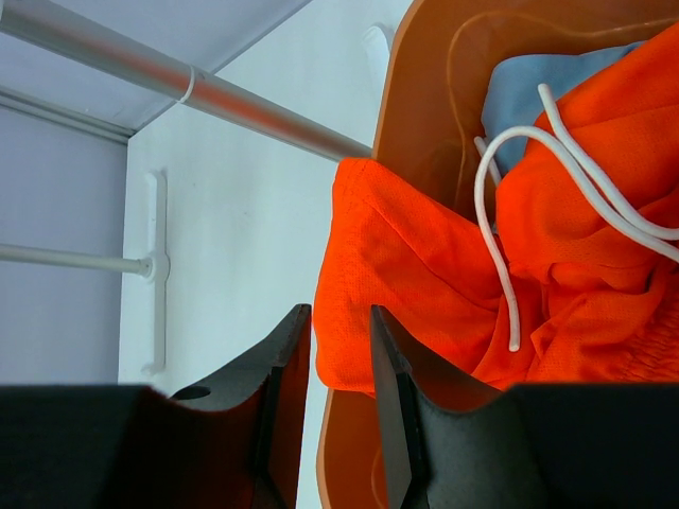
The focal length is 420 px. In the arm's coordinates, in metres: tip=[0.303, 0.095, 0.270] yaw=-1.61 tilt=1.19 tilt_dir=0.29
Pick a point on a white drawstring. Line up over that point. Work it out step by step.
White drawstring: pixel (623, 217)
Going straight down, the gripper lands at: (488, 325)
Gap right in the image ≈ 0.080 m
Gap up in the image ≈ 0.048 m
Image right, in the arm's axes = (cos(yaw), sin(yaw)) = (cos(-1.61), sin(-1.61)) = (-0.039, -0.999)
Image up, in the arm's axes = (-sin(yaw), cos(yaw)) = (0.999, -0.039)
Move = gap right × image right + gap up × image up = 0.080 × (-0.039, -0.999) + 0.048 × (0.999, -0.039) = (0.045, -0.082) m
New position = tip + move = (0.303, 0.095) + (0.045, -0.082) = (0.348, 0.013) m
Length of the move = √(0.045² + (-0.082)²) = 0.094 m
Lined up already (within 0.02 m)? 0.094 ≥ 0.02, so no
